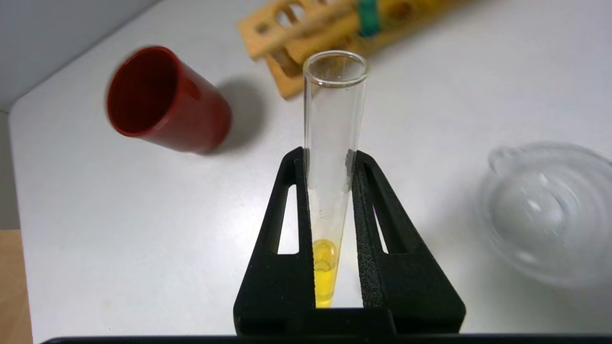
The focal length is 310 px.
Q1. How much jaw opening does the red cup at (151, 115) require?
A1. My estimate is 73 mm.

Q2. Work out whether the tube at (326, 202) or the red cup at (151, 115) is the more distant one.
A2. The red cup sits farther back.

